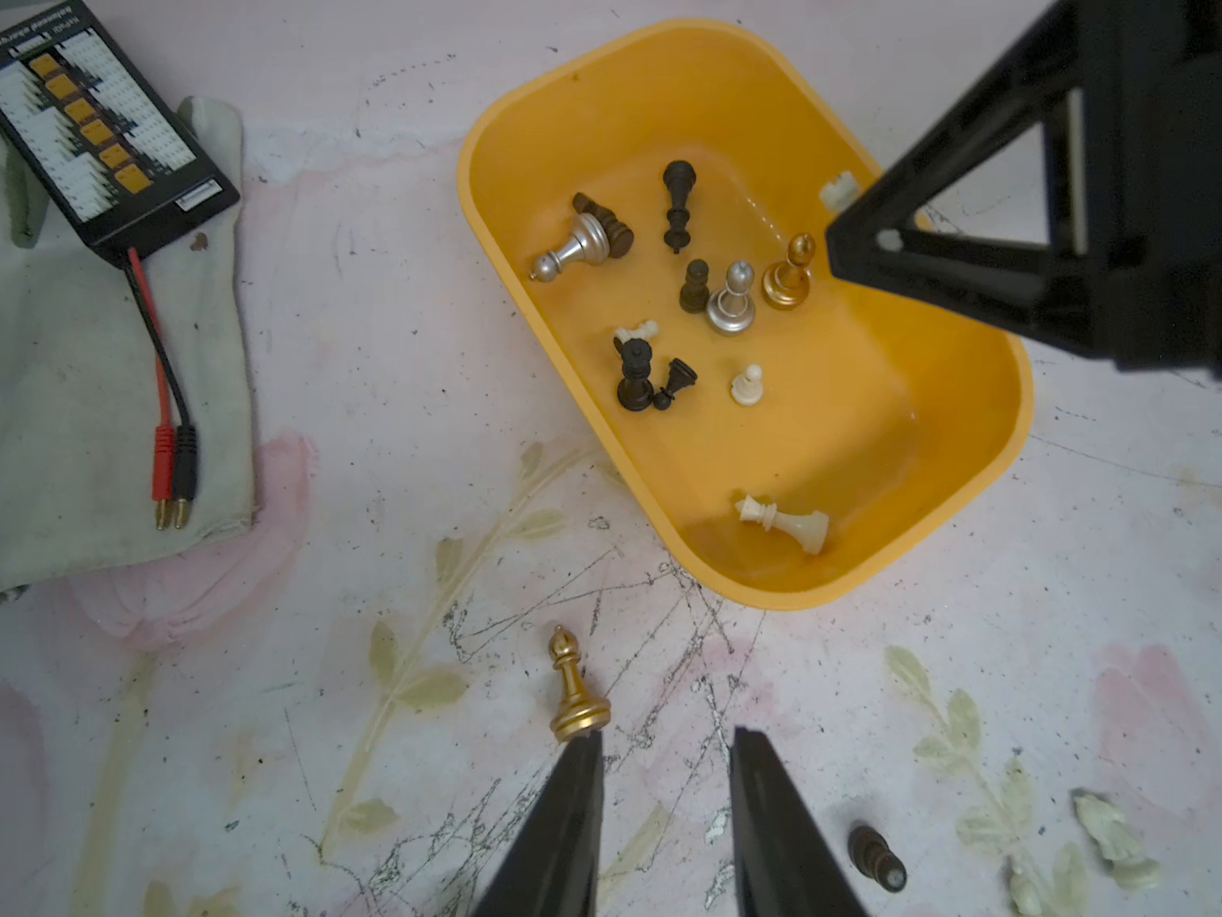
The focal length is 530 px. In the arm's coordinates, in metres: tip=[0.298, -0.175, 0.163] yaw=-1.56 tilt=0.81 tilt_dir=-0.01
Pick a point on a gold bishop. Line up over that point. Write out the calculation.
Gold bishop: at (576, 692)
Spot straight below the gripper: (661, 708)
Gap right in the image: about -0.035 m
Gap up in the image: about 0.007 m
Image right, in the arm's axes = (cos(yaw), sin(yaw)) = (cos(-1.56), sin(-1.56)) = (0.011, -1.000)
Image up, in the arm's axes = (-sin(yaw), cos(yaw)) = (1.000, 0.011)
Move = gap right * image right + gap up * image up = -0.035 * (0.011, -1.000) + 0.007 * (1.000, 0.011) = (0.007, 0.035) m
Target = tip + move = (0.298, -0.175) + (0.007, 0.035) = (0.305, -0.140) m
Length of the move = sqrt(0.007^2 + 0.035^2) = 0.036 m
Lined up before moving (within 0.02 m)? 0.036 >= 0.02, so no
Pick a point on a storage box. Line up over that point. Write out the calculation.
Storage box: at (905, 413)
Spot straight below the gripper: (661, 708)
Gap right in the image: about 0.124 m
Gap up in the image: about 0.129 m
Image right, in the arm's axes = (cos(yaw), sin(yaw)) = (cos(-1.56), sin(-1.56)) = (0.011, -1.000)
Image up, in the arm's axes = (-sin(yaw), cos(yaw)) = (1.000, 0.011)
Move = gap right * image right + gap up * image up = 0.124 * (0.011, -1.000) + 0.129 * (1.000, 0.011) = (0.130, -0.123) m
Target = tip + move = (0.298, -0.175) + (0.130, -0.123) = (0.428, -0.298) m
Length of the move = sqrt(0.130^2 + (-0.123)^2) = 0.179 m
Lined up before moving (within 0.02 m)? 0.179 >= 0.02, so no
